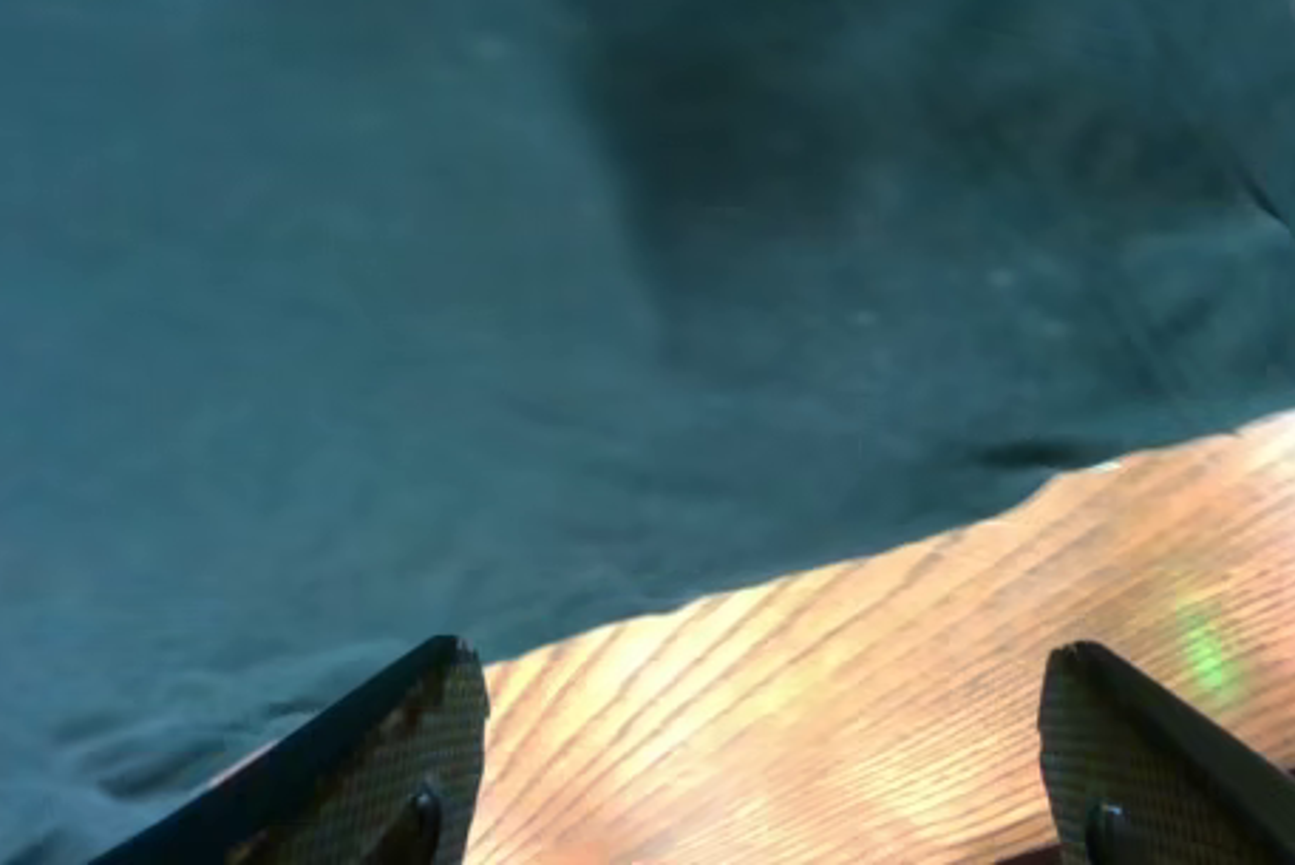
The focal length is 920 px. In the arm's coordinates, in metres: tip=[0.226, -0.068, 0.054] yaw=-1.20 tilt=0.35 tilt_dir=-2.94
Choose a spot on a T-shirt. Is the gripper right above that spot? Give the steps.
T-shirt: at (545, 231)
Where the gripper would land: (786, 291)
Gap right in the picture: about -0.036 m
Gap up in the picture: about 0.009 m
Picture right, in the arm's axes = (cos(yaw), sin(yaw)) = (cos(-1.20), sin(-1.20)) = (0.362, -0.932)
Picture up, in the arm's axes = (-sin(yaw), cos(yaw)) = (0.932, 0.362)
Move = gap right * picture right + gap up * picture up = -0.036 * (0.362, -0.932) + 0.009 * (0.932, 0.362) = (-0.005, 0.037) m
Goal = tip + move = (0.226, -0.068) + (-0.005, 0.037) = (0.221, -0.031) m
Distance to move = sqrt((-0.005)^2 + 0.037^2) = 0.037 m
Lined up (within 0.02 m)? 0.037 >= 0.02, so no
